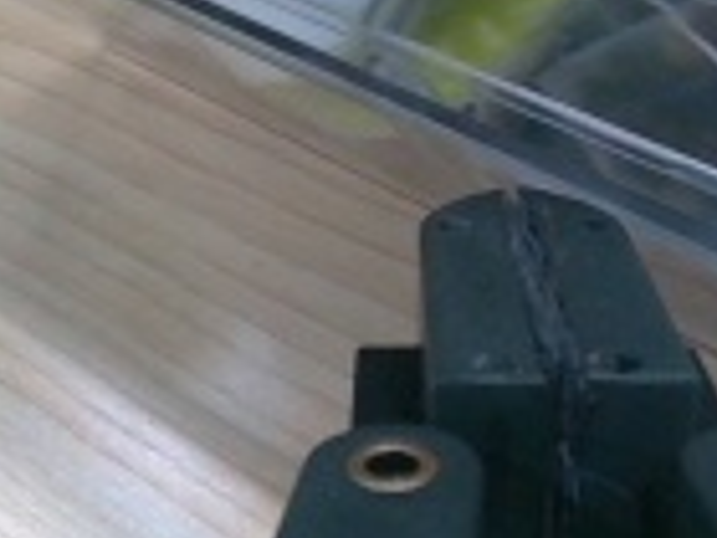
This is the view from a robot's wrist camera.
- viewer distance to point [468, 443] (millimeters): 80
- point [693, 140] observed depth (millimeters): 140
- point [273, 427] distance from viewpoint (millimeters): 202
- camera-nearest of point [714, 468] and point [166, 412]: point [714, 468]
- viewer distance to point [181, 391] (millimeters): 209
- depth at point [135, 407] (millimeters): 208
